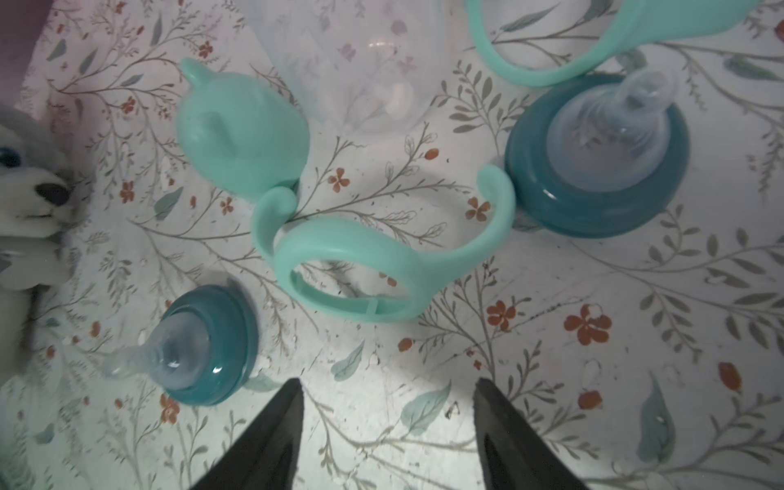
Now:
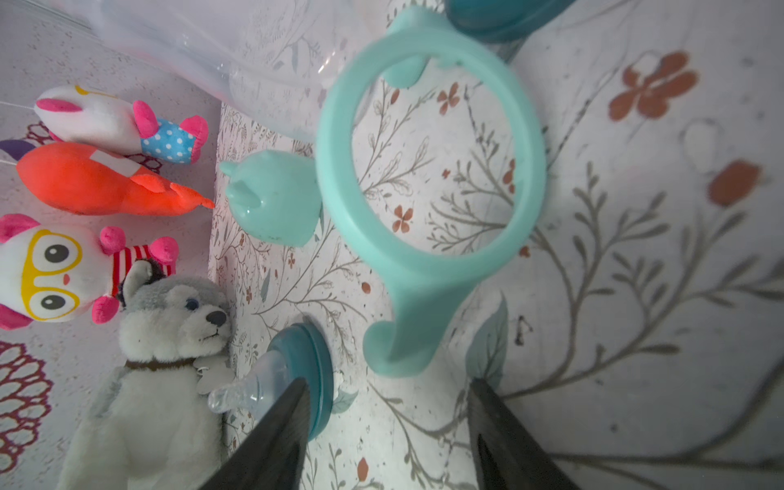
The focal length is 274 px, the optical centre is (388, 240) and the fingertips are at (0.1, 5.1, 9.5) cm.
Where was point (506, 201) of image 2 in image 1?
[482, 325]
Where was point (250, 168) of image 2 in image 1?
[233, 102]
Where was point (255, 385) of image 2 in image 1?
[170, 350]
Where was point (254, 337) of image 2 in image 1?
[126, 250]
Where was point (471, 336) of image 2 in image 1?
[414, 395]
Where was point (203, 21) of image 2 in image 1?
out of view
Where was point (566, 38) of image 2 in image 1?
[570, 252]
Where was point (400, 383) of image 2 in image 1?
[336, 397]
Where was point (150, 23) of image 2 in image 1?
out of view
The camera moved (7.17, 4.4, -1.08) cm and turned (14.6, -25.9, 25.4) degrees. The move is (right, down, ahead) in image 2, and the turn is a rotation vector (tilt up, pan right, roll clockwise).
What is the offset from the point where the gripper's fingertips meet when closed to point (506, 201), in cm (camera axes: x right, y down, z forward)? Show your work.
In image 1: (482, 325)
Lens distortion: small
With the camera's turn undone = (482, 325) rotated by (-14.6, 25.9, -25.4) degrees = (754, 347)
Shift in x = 754 - 506 = 248 px
Pixels from centre = 754 - 388 = 366 px
Depth = (focal length * move right - pixels from centre * move ahead) / shift = (274 * 7.17 - 366 * (-1.08)) / 248 = (1964.58 - (-395.28)) / 248 = 2359.86 / 248 = 9.5 cm
Right of the camera = (x - centre x) * depth / focal length = (506 - 388) * 9.5 / 274 = 4.1 cm
Down from the camera = (y - centre y) * depth / focal length = (201 - 240) * 9.5 / 274 = -1.4 cm
From the fingertips = (right, down, depth) - fingertips = (4.1, -1.4, 9.5) - (0.1, 5.1, 9.5) = (4.0, -6.5, 0.0) cm
Between the fingers? no
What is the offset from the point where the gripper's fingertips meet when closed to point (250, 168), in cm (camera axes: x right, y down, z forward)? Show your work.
In image 1: (233, 102)
Lens distortion: small
With the camera's turn undone = (233, 102) rotated by (-14.6, 25.9, -25.4) degrees = (352, 232)
Shift in x = 352 - 250 = 102 px
Pixels from centre = 352 - 388 = -36 px
Depth = (focal length * move right - pixels from centre * move ahead) / shift = (274 * 7.17 - (-36) * (-1.08)) / 102 = (1964.58 - 38.88) / 102 = 1925.7 / 102 = 18.9 cm
Right of the camera: about -9.6 cm
Down from the camera: about -4.6 cm
From the fingertips = (right, down, depth) - fingertips = (-9.6, -4.6, 18.9) - (0.1, 5.1, 9.5) = (-9.7, -9.7, 9.4) cm
Between the fingers? no
